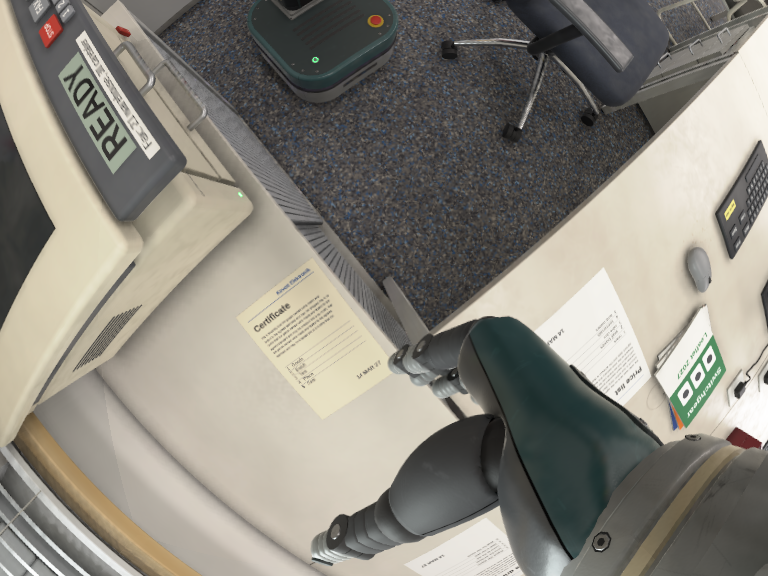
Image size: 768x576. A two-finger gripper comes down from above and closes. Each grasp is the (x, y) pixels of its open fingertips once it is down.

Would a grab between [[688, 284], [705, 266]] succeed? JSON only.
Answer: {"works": true}

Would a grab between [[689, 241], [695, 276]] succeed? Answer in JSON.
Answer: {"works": false, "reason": "finger_hits_object"}

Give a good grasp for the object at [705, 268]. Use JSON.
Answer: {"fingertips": [[685, 275], [699, 243]]}

